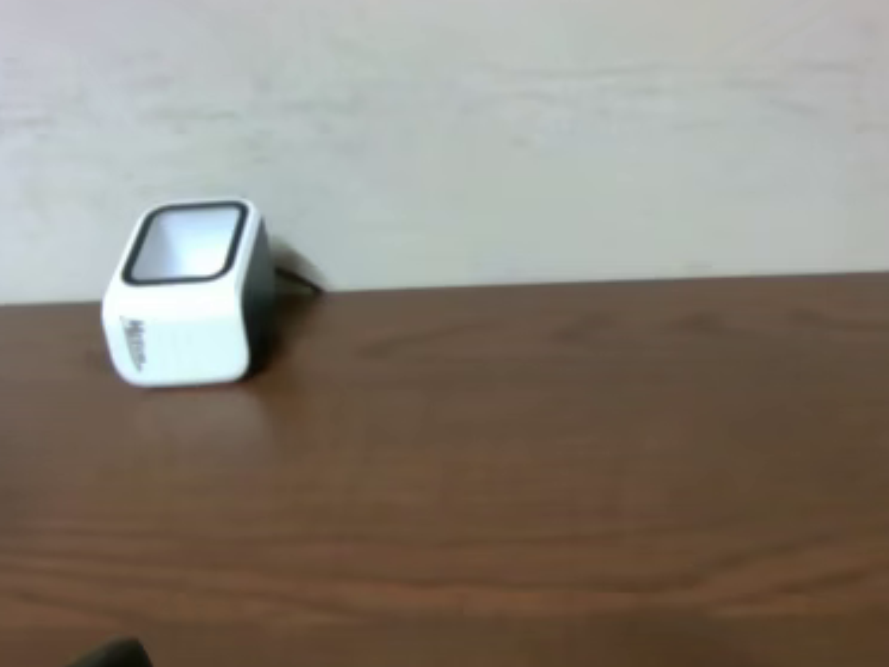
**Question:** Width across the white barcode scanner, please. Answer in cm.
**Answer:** 10.3 centimetres

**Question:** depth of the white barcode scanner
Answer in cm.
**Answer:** 47.0 centimetres

